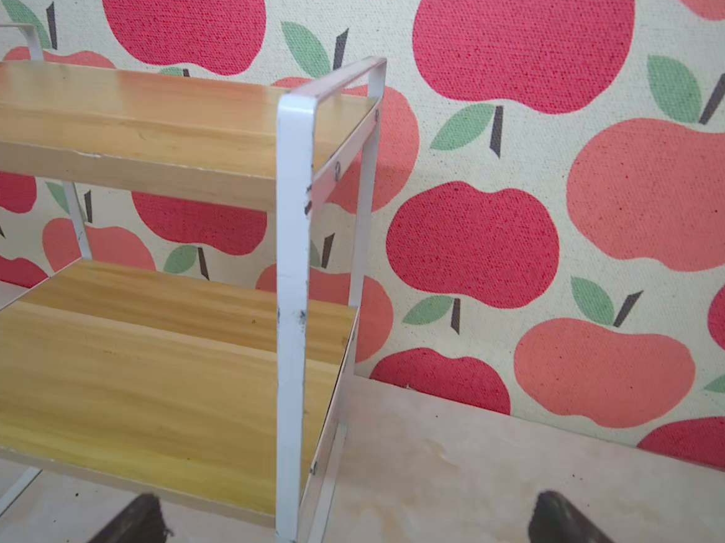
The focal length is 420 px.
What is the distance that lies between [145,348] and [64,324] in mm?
78

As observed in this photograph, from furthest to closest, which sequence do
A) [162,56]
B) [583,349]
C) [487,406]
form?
[487,406], [583,349], [162,56]

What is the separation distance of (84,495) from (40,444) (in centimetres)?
18.6

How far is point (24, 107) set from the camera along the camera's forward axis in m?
0.188

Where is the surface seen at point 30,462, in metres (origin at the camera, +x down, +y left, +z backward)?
(0.105, 0.195, -0.236)

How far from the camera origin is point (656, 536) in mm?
405

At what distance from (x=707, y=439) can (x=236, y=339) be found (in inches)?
21.60

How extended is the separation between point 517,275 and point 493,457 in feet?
0.625

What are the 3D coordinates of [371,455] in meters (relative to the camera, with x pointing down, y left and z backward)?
(0.187, -0.010, -0.448)

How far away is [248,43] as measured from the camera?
1.428 ft

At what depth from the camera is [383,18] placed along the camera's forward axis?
0.402 m

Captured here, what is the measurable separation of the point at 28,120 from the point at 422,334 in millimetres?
440

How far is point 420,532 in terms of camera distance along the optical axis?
386mm

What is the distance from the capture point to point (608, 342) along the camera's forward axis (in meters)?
0.482

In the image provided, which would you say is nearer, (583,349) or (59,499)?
(59,499)

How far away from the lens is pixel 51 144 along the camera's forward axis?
0.146m

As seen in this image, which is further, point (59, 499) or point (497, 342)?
point (497, 342)

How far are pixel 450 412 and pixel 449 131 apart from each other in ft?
1.005

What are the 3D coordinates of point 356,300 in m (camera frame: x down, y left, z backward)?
(0.025, 0.006, -0.385)

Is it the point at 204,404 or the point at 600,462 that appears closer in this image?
the point at 204,404

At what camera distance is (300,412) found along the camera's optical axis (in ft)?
0.577

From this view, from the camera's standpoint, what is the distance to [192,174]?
138mm

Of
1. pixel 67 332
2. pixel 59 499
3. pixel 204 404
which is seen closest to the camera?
pixel 204 404
